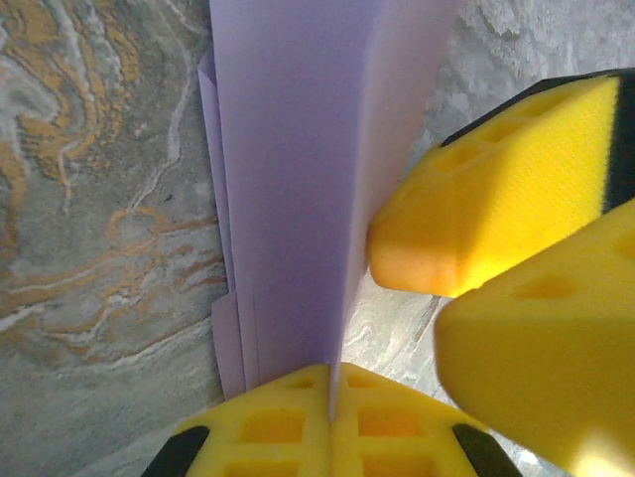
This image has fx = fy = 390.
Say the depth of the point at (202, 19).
Maybe 7.2 centimeters.
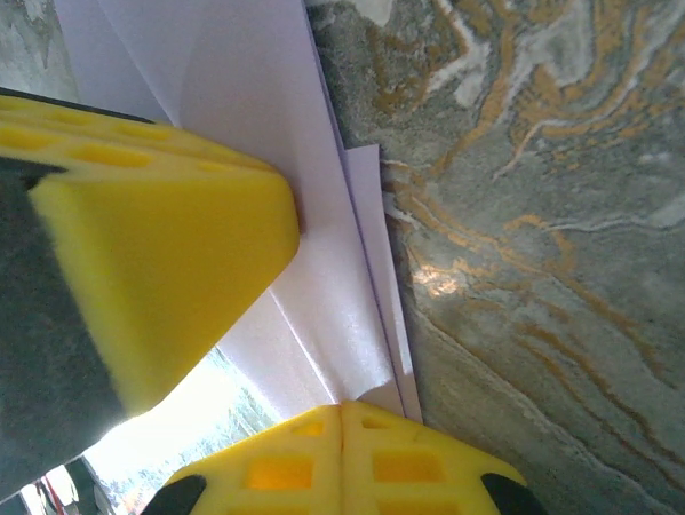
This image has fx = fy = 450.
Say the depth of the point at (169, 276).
Maybe 6.1 centimeters.
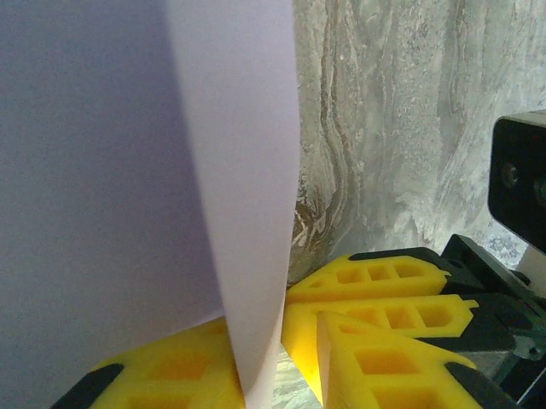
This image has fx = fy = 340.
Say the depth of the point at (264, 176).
Maybe 9.5 centimeters.
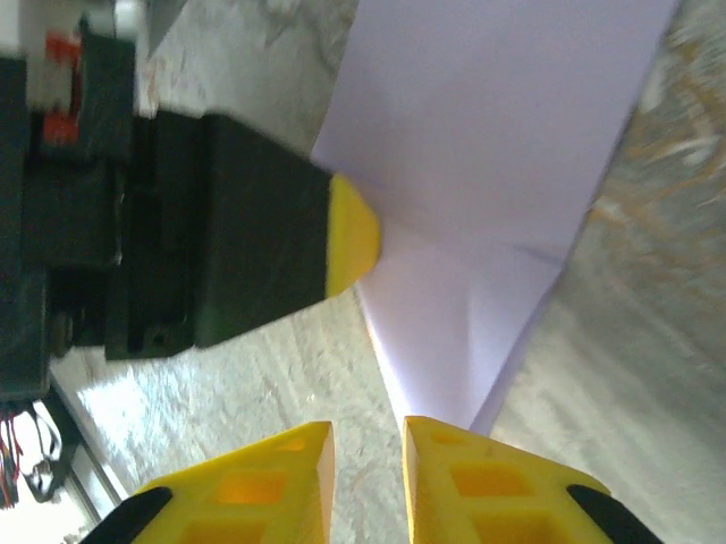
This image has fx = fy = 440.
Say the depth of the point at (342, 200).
Maybe 12.5 centimeters.
